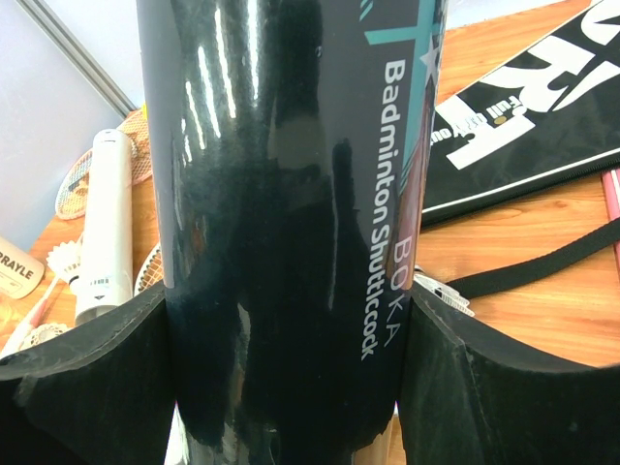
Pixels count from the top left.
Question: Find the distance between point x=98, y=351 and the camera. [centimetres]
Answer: ~7.7 cm

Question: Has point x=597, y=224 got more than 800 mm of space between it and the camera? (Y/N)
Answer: N

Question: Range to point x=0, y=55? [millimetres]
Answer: ~752 mm

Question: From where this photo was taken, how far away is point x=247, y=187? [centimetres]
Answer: ~7.7 cm

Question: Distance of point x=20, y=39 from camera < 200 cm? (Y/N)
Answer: Y

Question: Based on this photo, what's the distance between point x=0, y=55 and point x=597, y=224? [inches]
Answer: ~38.5 in

